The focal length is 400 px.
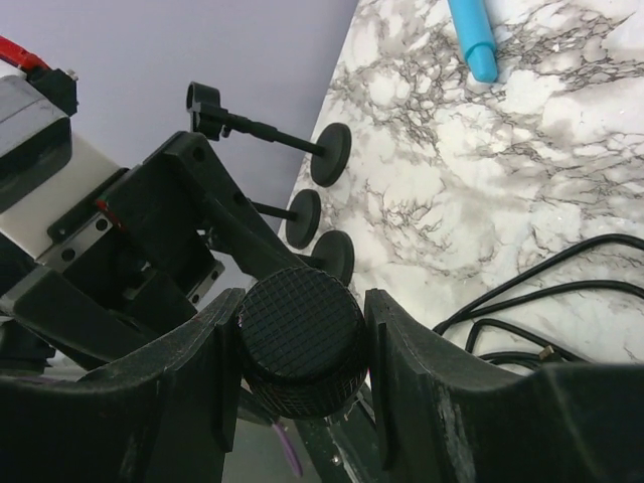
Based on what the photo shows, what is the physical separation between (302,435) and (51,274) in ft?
1.657

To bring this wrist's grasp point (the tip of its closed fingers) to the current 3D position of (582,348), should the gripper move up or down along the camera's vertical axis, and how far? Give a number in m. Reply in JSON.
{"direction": "down", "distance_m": 0.056}

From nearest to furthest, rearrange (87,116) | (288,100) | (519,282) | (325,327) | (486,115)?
(325,327), (519,282), (486,115), (87,116), (288,100)

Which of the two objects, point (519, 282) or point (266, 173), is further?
point (266, 173)

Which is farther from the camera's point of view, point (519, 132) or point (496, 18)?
point (496, 18)

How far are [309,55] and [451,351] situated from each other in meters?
0.777

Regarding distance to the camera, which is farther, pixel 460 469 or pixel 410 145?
pixel 410 145

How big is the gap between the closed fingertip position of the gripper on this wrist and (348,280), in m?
0.409

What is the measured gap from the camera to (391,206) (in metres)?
0.505

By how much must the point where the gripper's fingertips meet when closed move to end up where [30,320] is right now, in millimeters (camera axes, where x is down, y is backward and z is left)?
(10, -2, 107)

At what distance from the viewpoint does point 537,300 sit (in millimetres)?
315

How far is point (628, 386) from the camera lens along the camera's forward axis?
3.2cm

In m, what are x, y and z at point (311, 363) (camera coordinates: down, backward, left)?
(0.034, -0.112, 0.004)

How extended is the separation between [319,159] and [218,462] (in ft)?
2.017

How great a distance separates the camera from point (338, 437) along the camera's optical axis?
0.504 meters

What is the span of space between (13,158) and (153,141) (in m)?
0.617

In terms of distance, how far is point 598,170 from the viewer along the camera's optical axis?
29.5 cm

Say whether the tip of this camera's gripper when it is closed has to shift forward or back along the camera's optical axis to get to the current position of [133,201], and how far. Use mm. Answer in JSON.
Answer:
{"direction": "forward", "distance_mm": 45}

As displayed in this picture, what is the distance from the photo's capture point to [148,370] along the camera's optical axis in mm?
72

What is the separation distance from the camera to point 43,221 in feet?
0.572

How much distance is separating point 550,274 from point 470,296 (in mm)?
79

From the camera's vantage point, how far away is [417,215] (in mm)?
461

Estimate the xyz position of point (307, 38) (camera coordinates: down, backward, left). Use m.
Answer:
(-0.388, -0.744, 0.033)

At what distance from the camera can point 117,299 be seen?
0.198 metres

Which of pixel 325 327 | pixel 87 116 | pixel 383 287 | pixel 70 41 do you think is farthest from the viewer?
pixel 87 116

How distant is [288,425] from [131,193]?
52.9 cm

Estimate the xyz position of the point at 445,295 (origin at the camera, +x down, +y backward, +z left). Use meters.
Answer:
(0.052, -0.401, -0.122)
